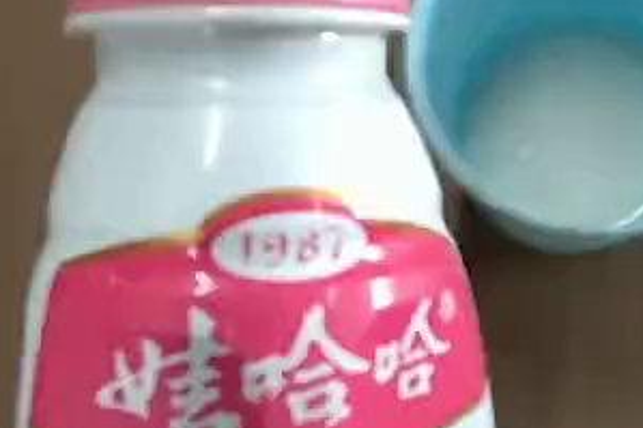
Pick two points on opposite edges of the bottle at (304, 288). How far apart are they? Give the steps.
True size ≈ 4.6 cm
Endpoints: (29, 288), (469, 288)
Size in pixels = 469 - 29 = 440 px
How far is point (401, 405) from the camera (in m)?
0.081
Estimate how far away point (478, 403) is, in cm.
9.1
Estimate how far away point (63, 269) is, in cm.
8.2
